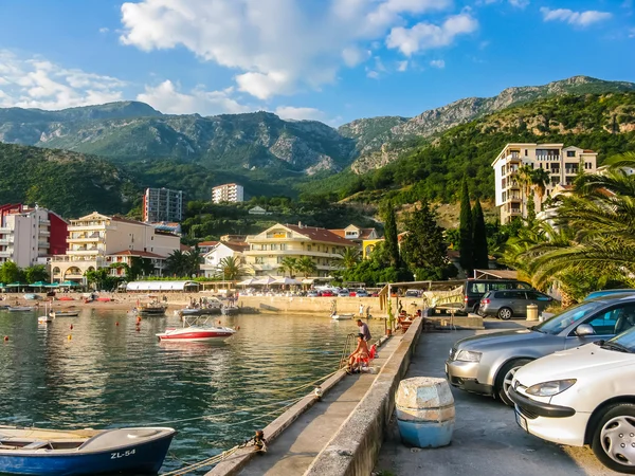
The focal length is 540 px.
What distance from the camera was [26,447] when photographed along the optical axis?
11.0 meters

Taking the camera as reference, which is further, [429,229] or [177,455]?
[429,229]

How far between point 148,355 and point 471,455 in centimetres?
2744

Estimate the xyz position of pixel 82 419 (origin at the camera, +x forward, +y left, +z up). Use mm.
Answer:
(16344, 7186, -5539)

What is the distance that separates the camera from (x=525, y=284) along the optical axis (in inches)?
1266

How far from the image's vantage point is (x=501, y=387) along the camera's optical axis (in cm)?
869

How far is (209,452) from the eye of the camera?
13.0 meters

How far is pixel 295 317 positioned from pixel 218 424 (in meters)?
46.3

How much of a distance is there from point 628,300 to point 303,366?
18.6 meters

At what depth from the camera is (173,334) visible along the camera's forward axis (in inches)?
1442

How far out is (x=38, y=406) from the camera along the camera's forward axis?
59.4 ft

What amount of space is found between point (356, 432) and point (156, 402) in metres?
14.6

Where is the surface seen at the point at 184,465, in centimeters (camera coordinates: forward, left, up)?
(1213, 301, -517)

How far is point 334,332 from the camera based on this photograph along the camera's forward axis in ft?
141

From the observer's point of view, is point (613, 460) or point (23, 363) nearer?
point (613, 460)

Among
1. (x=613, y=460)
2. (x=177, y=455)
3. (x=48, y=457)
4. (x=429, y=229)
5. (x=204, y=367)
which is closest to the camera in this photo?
(x=613, y=460)

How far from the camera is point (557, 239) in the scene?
2611 cm

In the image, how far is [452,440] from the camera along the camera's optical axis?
709cm

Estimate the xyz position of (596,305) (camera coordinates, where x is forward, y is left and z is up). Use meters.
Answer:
(8.94, -4.65, -1.12)

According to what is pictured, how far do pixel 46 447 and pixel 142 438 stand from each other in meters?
2.03

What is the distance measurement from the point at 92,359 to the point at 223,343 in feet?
29.1

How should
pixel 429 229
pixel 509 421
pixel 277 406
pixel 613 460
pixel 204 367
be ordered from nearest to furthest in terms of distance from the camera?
pixel 613 460, pixel 509 421, pixel 277 406, pixel 204 367, pixel 429 229

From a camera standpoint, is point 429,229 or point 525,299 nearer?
point 525,299
